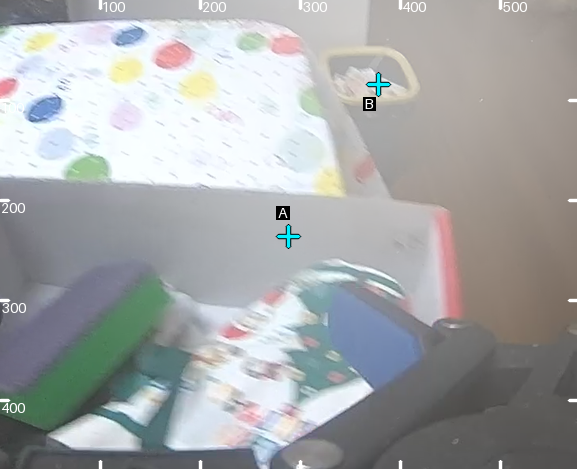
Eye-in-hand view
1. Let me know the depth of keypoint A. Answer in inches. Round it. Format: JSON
{"estimate_in": 13}
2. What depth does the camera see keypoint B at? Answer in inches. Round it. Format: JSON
{"estimate_in": 55}
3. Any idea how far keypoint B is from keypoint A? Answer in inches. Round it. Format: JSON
{"estimate_in": 44}
